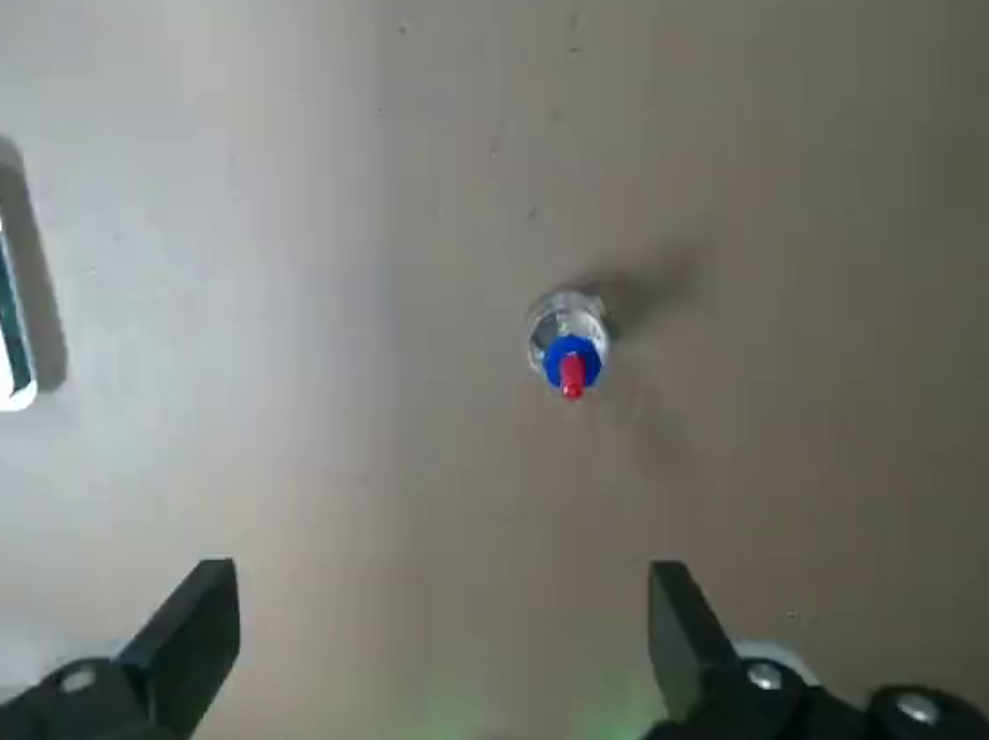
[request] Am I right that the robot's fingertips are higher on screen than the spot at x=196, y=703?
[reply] Yes.
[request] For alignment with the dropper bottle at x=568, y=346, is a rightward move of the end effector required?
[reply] Yes.
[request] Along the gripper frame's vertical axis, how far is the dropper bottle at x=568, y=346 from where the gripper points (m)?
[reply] up 0.010
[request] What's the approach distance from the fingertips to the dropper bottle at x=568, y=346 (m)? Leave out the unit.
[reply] 0.278
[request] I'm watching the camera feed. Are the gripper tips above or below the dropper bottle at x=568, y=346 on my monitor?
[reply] Below.
